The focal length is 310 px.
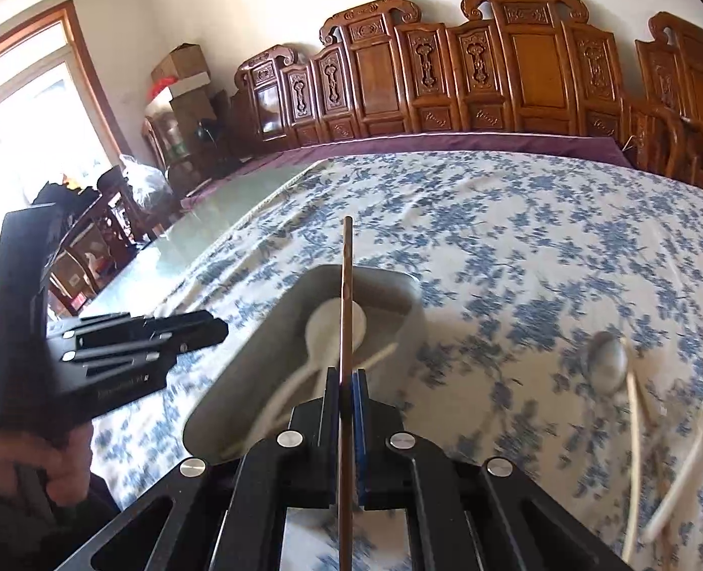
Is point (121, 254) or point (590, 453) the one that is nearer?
point (590, 453)

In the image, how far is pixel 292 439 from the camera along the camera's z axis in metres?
0.076

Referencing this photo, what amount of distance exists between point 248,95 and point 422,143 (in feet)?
4.051

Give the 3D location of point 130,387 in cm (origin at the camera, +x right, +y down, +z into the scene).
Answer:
(-10.2, 4.6, 11.1)

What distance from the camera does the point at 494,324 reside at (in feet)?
0.835

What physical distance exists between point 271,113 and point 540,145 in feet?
4.705

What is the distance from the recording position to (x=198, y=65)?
1.550 meters

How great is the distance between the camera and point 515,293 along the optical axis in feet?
0.897

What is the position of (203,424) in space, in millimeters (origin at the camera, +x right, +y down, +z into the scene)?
(-117, 109, 208)

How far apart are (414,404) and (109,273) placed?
139.2 cm

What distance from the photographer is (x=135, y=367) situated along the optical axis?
0.114 metres

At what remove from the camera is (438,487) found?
59 millimetres

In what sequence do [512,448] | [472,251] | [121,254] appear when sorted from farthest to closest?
[121,254], [472,251], [512,448]

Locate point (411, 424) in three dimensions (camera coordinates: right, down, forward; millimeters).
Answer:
(45, 101, 210)

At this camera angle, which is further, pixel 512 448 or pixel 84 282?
pixel 84 282

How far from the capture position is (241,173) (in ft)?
4.902

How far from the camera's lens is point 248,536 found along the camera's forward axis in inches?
1.71

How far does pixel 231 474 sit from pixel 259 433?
6.43 inches

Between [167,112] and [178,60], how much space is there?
1.372 feet

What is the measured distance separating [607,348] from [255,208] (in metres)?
0.656

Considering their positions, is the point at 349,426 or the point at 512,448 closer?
the point at 349,426

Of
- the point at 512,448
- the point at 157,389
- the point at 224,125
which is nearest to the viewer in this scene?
the point at 157,389

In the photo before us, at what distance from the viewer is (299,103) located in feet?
4.784
